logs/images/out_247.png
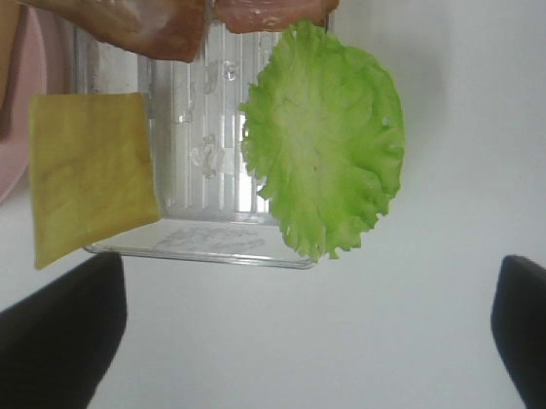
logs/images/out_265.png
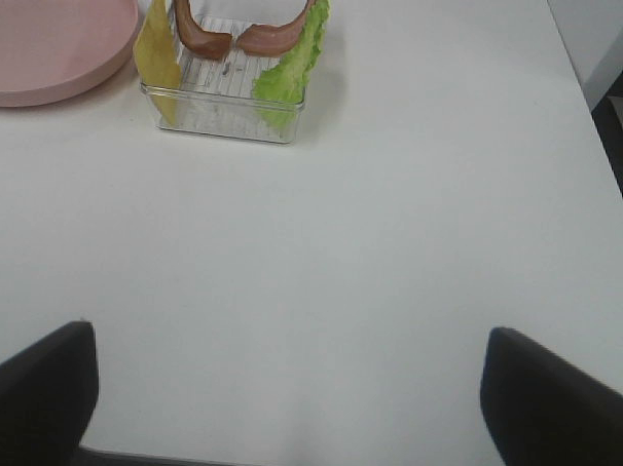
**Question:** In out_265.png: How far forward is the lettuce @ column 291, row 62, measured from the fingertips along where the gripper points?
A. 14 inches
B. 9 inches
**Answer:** A. 14 inches

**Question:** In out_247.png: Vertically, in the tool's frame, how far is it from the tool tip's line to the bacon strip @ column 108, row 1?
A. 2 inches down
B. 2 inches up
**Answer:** B. 2 inches up

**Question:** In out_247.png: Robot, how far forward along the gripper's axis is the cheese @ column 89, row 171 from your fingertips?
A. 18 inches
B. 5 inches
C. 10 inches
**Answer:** B. 5 inches

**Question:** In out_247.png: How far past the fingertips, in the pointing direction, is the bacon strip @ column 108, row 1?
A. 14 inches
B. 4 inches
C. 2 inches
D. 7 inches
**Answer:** D. 7 inches

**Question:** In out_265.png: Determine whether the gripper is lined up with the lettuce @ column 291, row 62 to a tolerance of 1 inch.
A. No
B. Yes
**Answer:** A. No

